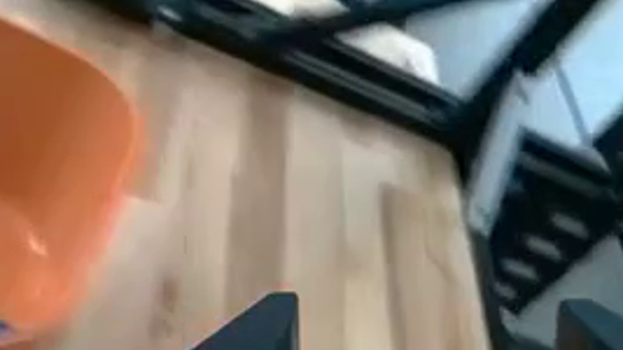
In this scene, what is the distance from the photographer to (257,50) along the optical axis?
0.725 m

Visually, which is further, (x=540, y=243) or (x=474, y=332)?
(x=540, y=243)

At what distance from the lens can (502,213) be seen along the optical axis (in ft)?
2.859

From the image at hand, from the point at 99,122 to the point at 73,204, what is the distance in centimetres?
5.0

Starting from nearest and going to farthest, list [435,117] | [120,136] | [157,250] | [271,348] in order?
[271,348]
[120,136]
[157,250]
[435,117]

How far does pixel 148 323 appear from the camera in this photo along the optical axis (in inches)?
18.74

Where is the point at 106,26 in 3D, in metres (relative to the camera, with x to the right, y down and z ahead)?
(-0.171, -0.124, 0.657)

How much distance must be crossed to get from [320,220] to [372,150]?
0.430ft

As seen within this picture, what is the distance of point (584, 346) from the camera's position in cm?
8.9

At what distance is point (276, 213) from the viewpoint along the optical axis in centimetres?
60.1

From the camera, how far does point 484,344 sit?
61.0 centimetres

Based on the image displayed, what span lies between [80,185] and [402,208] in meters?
0.332

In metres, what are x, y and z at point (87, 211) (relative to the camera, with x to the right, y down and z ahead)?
(-0.119, 0.020, 0.416)

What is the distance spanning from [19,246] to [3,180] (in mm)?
40

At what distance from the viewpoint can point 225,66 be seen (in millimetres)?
703

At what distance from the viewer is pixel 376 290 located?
1.947ft

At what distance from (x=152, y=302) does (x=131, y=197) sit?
0.088 meters

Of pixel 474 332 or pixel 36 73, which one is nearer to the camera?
pixel 36 73

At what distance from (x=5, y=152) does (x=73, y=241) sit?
0.240 ft

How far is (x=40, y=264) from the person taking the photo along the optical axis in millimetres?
447

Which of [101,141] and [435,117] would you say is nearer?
[101,141]

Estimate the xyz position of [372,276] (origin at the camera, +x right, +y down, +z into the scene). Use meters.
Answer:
(0.049, 0.082, 0.601)

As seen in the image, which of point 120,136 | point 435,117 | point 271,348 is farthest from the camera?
point 435,117
